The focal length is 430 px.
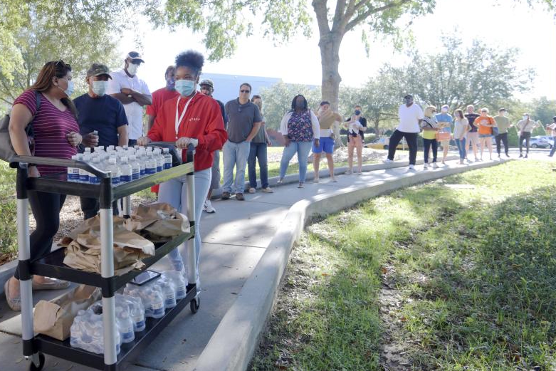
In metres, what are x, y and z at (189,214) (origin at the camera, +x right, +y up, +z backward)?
(-0.70, -0.23, -3.34)

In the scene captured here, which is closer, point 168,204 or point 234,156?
point 168,204

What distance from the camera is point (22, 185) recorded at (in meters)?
2.41

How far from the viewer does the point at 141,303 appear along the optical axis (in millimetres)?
2740

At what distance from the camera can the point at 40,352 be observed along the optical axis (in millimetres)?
2564

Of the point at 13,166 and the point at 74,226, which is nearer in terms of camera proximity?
the point at 13,166

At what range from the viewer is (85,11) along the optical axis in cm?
885

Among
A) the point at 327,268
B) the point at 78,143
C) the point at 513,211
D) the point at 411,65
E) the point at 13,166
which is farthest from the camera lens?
the point at 411,65

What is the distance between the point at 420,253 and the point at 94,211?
11.3 feet

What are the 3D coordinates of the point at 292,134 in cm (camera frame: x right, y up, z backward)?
(28, 102, -844)

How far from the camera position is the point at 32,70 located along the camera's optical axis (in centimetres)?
2559

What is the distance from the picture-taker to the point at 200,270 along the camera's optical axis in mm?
4215

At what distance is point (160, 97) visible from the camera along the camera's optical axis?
4.43 metres

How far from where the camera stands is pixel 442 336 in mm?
3091

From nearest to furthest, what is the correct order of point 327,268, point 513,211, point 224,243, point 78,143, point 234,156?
point 78,143
point 327,268
point 224,243
point 513,211
point 234,156

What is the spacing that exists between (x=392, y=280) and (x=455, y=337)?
103 cm

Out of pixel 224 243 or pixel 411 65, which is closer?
pixel 224 243

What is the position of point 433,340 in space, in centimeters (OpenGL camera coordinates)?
(109, -109, -303)

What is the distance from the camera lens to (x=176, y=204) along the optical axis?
142 inches

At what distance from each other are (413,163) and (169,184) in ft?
33.4

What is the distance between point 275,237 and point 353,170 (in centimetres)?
759

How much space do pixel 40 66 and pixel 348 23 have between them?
59.5ft

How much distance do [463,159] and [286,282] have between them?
11418 millimetres
